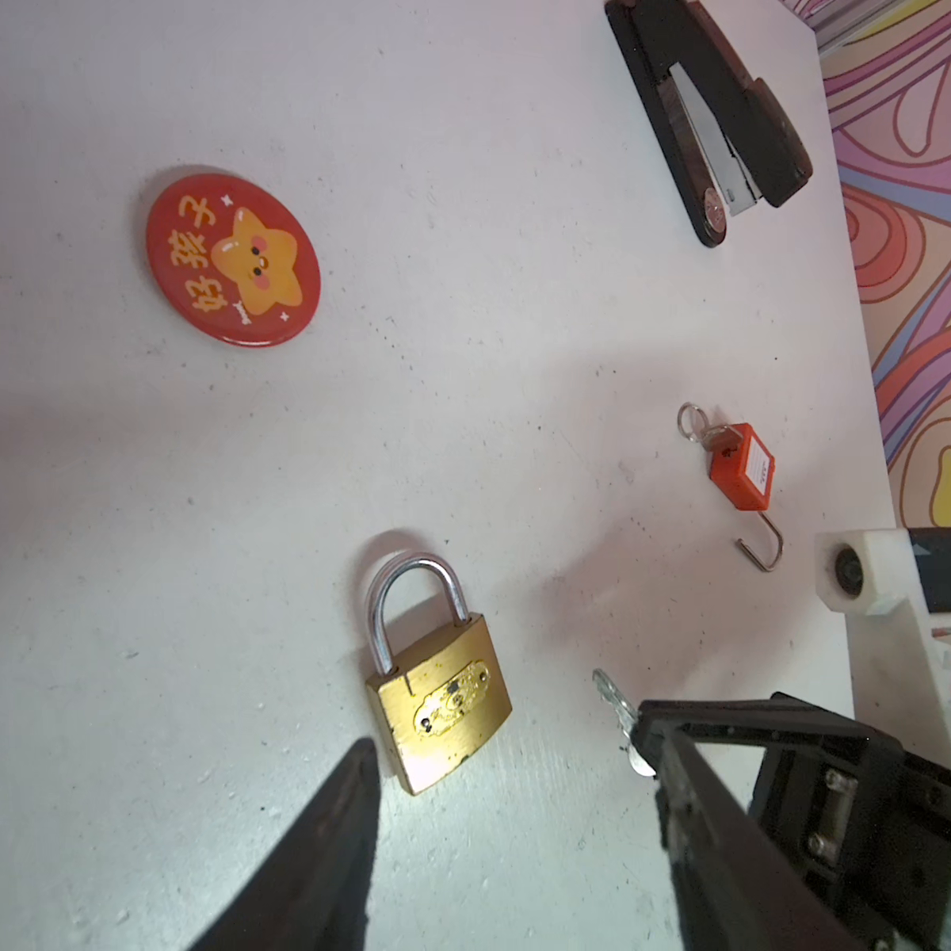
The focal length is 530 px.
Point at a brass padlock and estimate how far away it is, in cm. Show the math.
Location: (439, 691)
Edges: (390, 562), (465, 758)
Size in pixels = sqrt((465 - 390)^2 + (758 - 562)^2) = 210 px
Physical size ≈ 7.1 cm
Distance from the camera = focal length * physical size / size in pixels = 530 * 7.1 / 210 = 17.9 cm
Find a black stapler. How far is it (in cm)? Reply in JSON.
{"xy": [724, 130], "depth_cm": 32.7}
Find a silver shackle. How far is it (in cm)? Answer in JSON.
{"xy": [418, 559], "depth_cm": 19.1}
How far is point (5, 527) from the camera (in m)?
0.129
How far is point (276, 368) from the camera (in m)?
0.175
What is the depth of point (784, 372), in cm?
44.7
